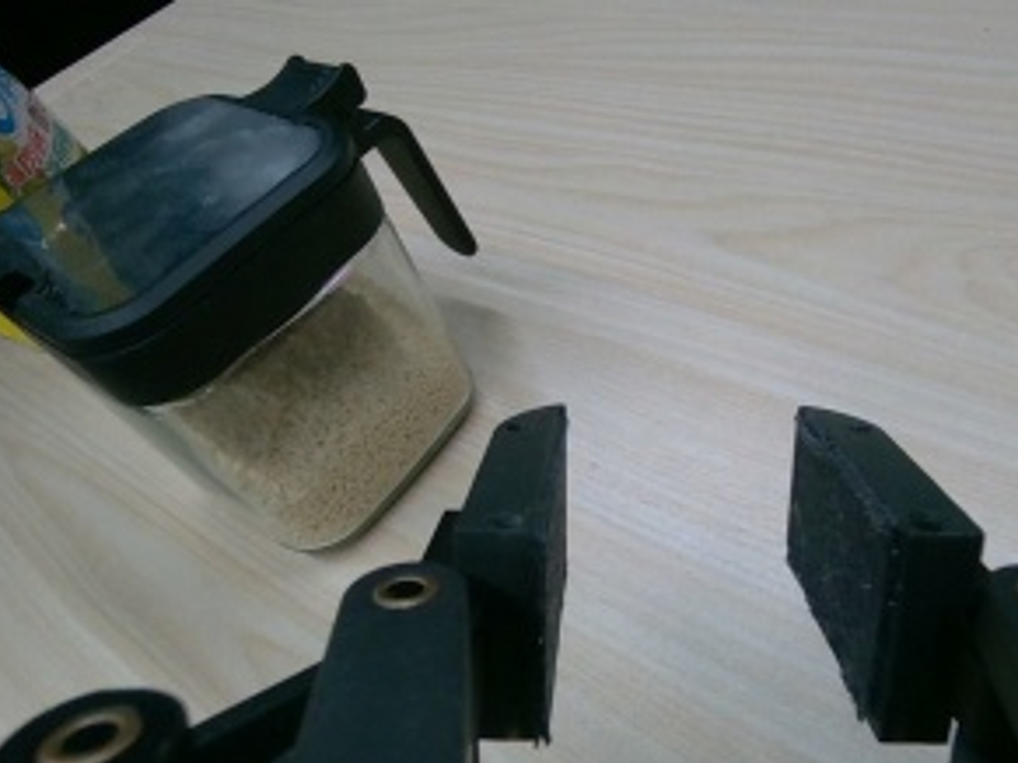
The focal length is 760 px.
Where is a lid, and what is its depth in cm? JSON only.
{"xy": [155, 260], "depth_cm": 14.6}
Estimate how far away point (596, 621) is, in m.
0.177
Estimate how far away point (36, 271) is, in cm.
15.3
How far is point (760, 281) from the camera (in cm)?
23.4
